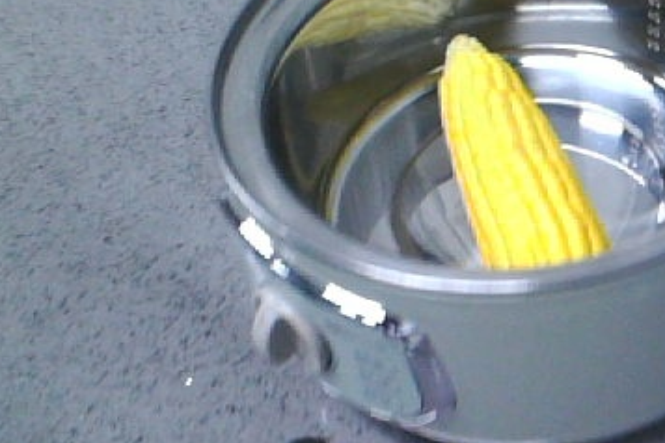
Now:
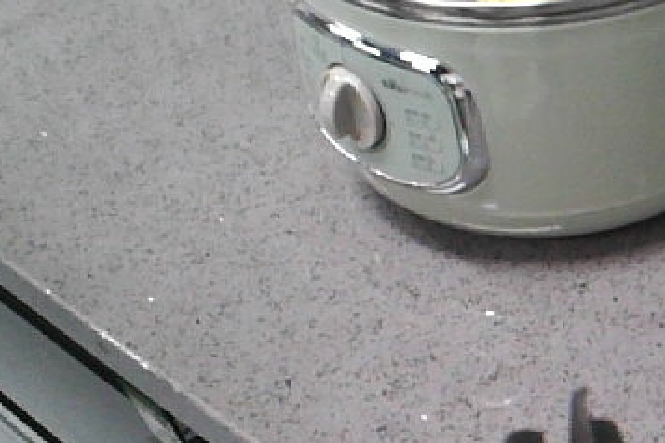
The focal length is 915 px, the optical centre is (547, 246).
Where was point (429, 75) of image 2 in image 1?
[381, 328]
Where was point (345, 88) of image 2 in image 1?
[281, 323]
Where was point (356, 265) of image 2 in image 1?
out of view
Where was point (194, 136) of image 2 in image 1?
[126, 258]
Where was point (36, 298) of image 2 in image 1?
out of view
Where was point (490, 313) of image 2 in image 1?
out of view
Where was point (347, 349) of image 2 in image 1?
out of view
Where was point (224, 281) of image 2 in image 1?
out of view
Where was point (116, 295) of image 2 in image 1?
out of view
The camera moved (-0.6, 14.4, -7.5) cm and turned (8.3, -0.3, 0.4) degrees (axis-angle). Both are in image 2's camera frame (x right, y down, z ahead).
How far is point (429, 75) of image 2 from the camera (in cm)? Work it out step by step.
Same point in image 1: (381, 328)
Lens distortion: small
Without the rotation = (381, 328) rotated by (-8.3, 0.3, -0.4) degrees = (383, 465)
Shift in y = 465 - 75 = 390 px
Pixels from centre = 465 - 246 = 219 px
Depth = (focal length * move down - pixels from centre * move ahead) / shift = (915 * 14.4 - 219 * (-7.5)) / 390 = (13176 - (-1642.5)) / 390 = 14818.5 / 390 = 38.0 cm
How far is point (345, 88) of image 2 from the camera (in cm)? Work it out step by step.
Same point in image 1: (281, 323)
Lens distortion: small
Without the rotation = (281, 323) rotated by (-8.3, 0.3, -0.4) degrees = (281, 461)
Shift in y = 461 - 88 = 373 px
Pixels from centre = 461 - 246 = 215 px
Depth = (focal length * move down - pixels from centre * move ahead) / shift = (915 * 14.4 - 215 * (-7.5)) / 373 = (13176 - (-1612.5)) / 373 = 14788.5 / 373 = 39.6 cm
